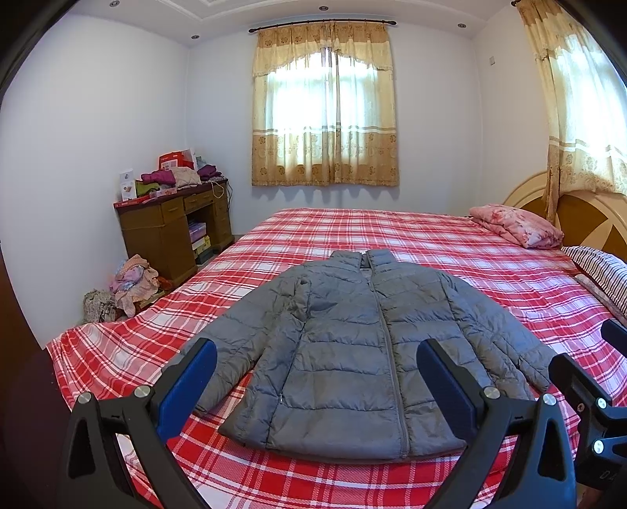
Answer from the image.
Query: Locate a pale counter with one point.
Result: can't see any pale counter
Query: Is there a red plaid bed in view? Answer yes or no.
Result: yes
